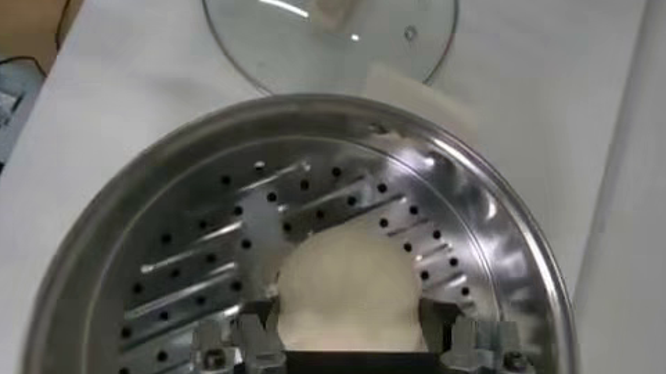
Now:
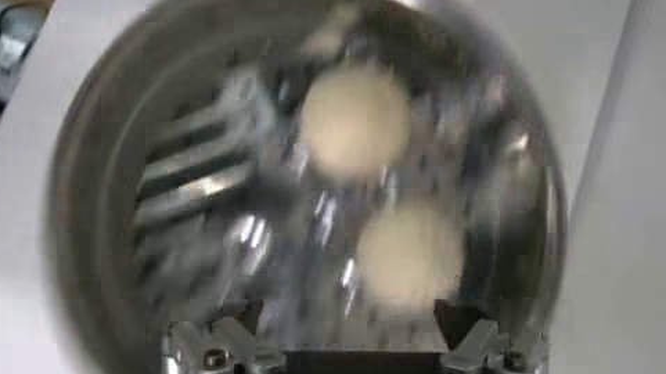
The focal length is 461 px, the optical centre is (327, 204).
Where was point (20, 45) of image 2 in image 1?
[9, 98]
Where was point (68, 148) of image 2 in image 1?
[47, 313]
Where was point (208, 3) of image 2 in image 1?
[198, 146]
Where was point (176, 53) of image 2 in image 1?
[164, 185]
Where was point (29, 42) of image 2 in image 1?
[20, 96]
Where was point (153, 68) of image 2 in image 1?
[139, 205]
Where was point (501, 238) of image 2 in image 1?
out of view
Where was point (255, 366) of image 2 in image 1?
on the gripper
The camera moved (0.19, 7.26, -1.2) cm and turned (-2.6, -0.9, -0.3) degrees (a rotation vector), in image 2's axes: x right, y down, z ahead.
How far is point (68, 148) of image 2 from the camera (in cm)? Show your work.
Match in image 1: (47, 313)
Lens distortion: small
Without the rotation = (47, 313) rotated by (2.6, 0.9, 0.3) degrees = (59, 289)
Disparity in y = 289 - 148 = 141 px
Pixels from centre = 289 - 204 = 85 px
Depth = (focal length * move down - pixels from centre * move ahead) / disparity = (461 * 7.26 - 85 * (-1.2)) / 141 = (3346.86 - (-102)) / 141 = 3448.86 / 141 = 24.5 cm
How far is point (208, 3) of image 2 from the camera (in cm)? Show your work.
Match in image 1: (198, 146)
Lens distortion: small
Without the rotation = (198, 146) rotated by (2.6, 0.9, 0.3) degrees = (205, 124)
Disparity in y = 124 - 3 = 121 px
Pixels from centre = 124 - 204 = -80 px
Depth = (focal length * move down - pixels from centre * move ahead) / disparity = (461 * 7.26 - (-80) * (-1.2)) / 121 = (3346.86 - 96) / 121 = 3250.86 / 121 = 26.9 cm
